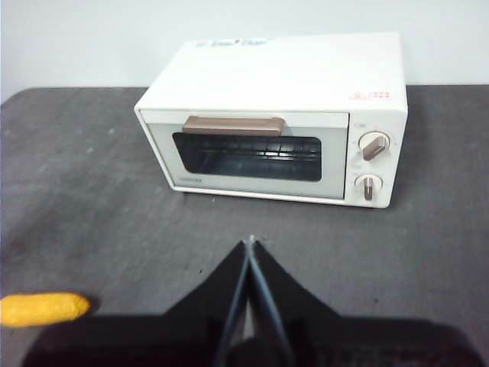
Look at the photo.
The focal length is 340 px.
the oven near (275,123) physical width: 35.5cm
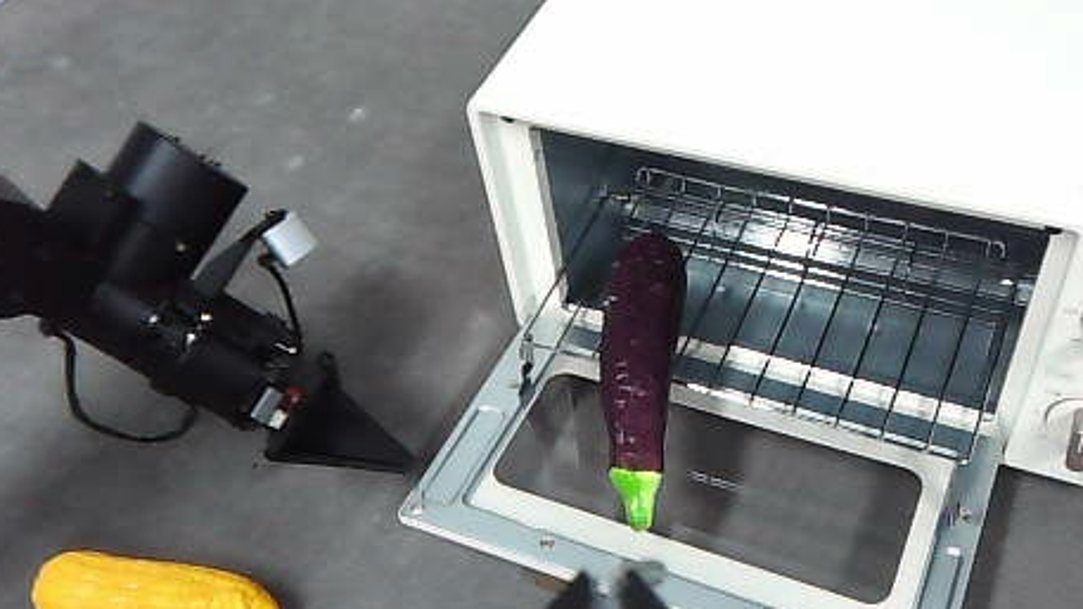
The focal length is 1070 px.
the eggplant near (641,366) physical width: 3.6cm
